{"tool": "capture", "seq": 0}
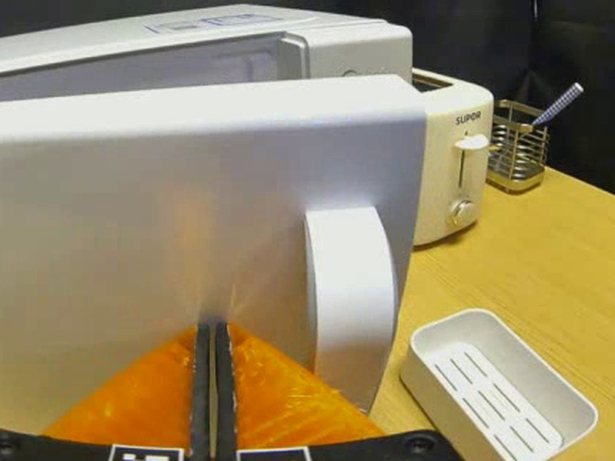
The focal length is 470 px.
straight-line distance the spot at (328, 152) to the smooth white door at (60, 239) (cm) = 8.4
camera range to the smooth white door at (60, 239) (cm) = 12.2
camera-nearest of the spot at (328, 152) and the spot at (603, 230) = spot at (328, 152)
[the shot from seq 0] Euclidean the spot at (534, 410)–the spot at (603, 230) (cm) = 28.8
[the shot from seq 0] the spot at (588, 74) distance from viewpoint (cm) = 80.2
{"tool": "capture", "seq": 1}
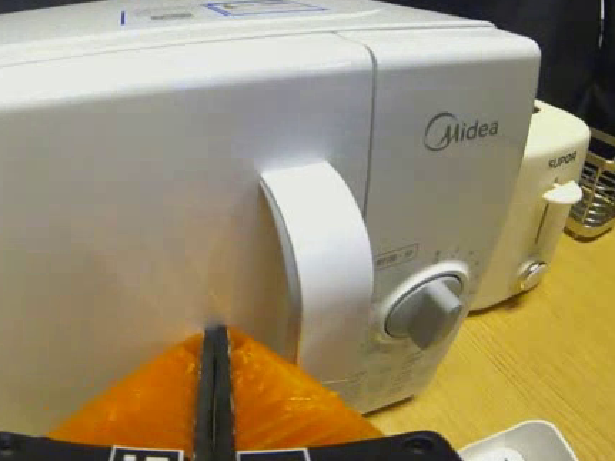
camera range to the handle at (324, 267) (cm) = 11.4
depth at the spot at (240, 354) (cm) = 13.0
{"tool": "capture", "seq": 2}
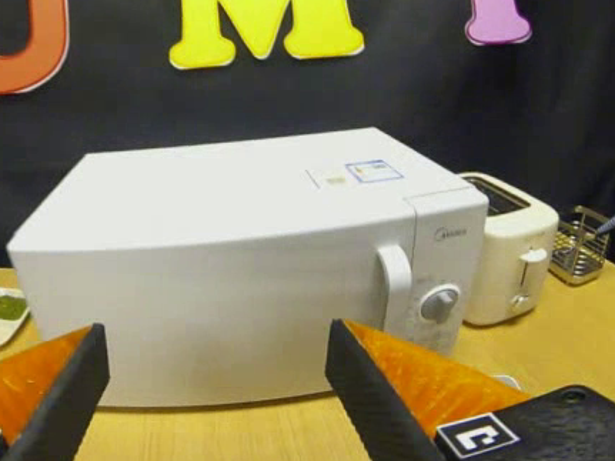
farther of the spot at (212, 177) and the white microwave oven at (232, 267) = spot at (212, 177)
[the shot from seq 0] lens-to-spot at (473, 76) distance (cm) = 82.2
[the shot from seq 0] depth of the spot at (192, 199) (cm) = 12.1
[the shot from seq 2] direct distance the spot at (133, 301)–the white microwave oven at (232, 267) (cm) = 8.4
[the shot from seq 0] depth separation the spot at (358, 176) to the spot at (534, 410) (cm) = 13.4
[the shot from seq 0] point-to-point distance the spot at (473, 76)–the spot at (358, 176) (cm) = 82.7
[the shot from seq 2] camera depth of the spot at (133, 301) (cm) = 33.4
